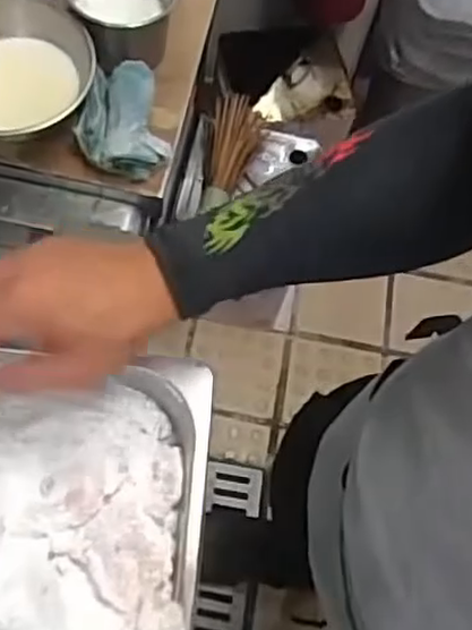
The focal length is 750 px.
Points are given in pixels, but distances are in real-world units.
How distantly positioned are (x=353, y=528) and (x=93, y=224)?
1.365 feet

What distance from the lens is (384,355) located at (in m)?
1.552

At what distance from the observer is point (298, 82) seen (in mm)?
1362

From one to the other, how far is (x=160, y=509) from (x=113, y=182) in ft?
1.182

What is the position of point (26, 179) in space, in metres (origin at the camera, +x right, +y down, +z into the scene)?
(-0.218, -0.141, 0.757)

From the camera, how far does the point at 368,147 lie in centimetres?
45.1

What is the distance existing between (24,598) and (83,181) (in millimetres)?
432

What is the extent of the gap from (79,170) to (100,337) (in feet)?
1.166

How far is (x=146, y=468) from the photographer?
0.529m

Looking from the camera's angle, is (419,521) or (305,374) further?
(305,374)

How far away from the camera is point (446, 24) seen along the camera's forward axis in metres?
1.247

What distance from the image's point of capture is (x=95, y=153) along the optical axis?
2.379ft

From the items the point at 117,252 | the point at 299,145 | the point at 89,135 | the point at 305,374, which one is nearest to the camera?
the point at 117,252

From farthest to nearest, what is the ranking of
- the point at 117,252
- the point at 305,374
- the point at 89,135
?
the point at 305,374
the point at 89,135
the point at 117,252

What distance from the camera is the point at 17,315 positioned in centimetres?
42.6

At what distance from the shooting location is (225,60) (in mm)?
1468

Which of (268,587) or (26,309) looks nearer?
(26,309)

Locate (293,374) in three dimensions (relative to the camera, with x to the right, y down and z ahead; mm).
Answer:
(114, 117, 1529)

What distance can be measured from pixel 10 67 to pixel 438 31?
0.823m

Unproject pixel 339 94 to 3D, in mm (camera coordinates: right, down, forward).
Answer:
(194, -419, 1410)

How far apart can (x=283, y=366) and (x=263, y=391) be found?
6.5 cm

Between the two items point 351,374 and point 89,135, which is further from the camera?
point 351,374

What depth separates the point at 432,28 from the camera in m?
1.272
